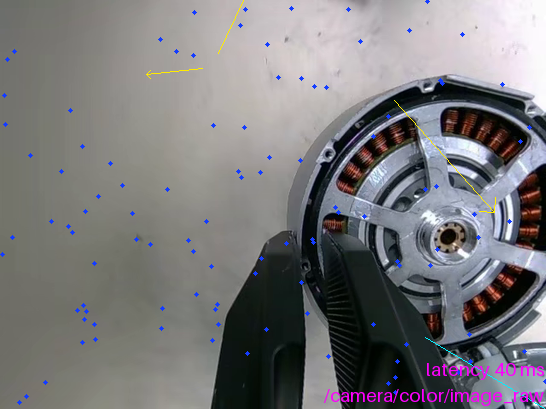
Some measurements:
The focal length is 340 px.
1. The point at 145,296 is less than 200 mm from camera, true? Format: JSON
{"answer": true}
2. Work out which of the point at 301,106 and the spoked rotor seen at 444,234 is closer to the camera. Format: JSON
{"answer": "spoked rotor seen at 444,234"}
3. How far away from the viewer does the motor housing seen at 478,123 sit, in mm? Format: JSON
{"answer_mm": 102}
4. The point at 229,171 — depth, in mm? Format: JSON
{"answer_mm": 120}
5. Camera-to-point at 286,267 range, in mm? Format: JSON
{"answer_mm": 74}
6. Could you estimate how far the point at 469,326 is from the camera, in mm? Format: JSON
{"answer_mm": 111}
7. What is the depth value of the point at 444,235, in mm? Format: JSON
{"answer_mm": 102}
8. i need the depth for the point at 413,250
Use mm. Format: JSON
{"answer_mm": 101}
